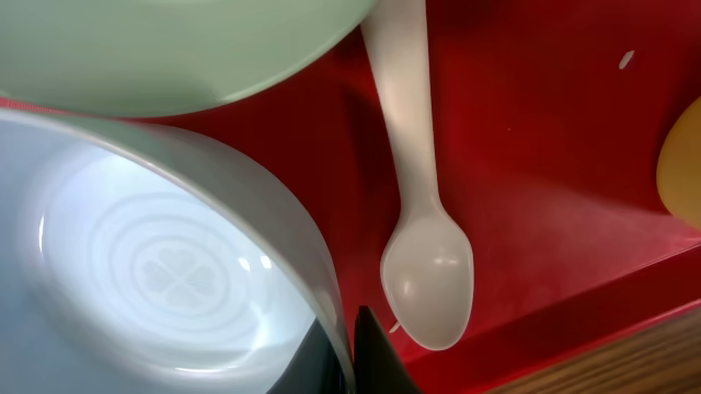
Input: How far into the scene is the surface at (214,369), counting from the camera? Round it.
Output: Roughly 12 cm.
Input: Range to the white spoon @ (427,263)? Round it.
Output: Roughly 12 cm.
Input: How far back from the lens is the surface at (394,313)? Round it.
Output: Roughly 13 cm.
